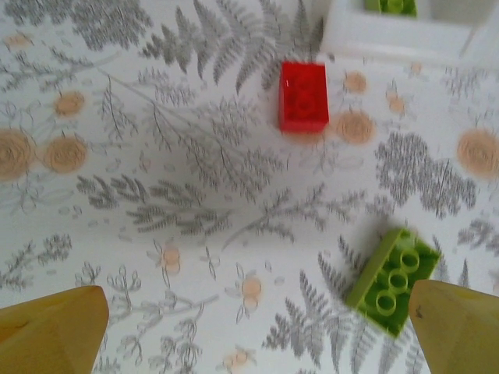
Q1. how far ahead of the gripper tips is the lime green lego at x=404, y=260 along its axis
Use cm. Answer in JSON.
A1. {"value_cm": 9.4}

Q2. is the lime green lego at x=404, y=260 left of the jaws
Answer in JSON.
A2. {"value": false}

